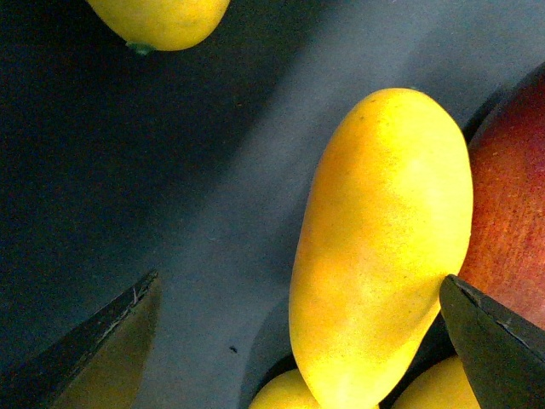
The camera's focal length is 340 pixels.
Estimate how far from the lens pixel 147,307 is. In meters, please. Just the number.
0.089
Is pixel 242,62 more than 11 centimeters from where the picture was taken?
yes
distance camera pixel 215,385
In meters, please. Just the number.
0.186
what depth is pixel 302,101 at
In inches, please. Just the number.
5.8
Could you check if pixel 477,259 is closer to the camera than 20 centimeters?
yes
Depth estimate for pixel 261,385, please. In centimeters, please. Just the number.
18.3
